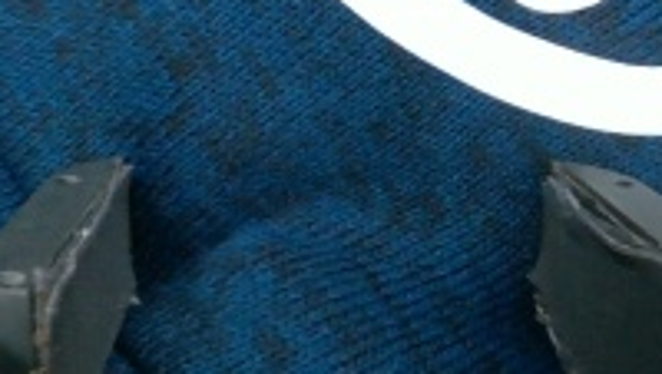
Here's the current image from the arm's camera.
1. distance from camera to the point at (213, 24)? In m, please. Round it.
I'd estimate 0.13 metres.
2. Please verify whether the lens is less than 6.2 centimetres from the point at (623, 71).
no
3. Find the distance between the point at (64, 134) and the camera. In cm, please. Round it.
Roughly 12 centimetres from the viewpoint.
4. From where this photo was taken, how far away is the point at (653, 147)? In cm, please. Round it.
Estimated at 11 centimetres.
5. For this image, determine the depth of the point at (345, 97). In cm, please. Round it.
13 centimetres from the camera.
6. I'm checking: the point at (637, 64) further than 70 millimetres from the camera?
yes
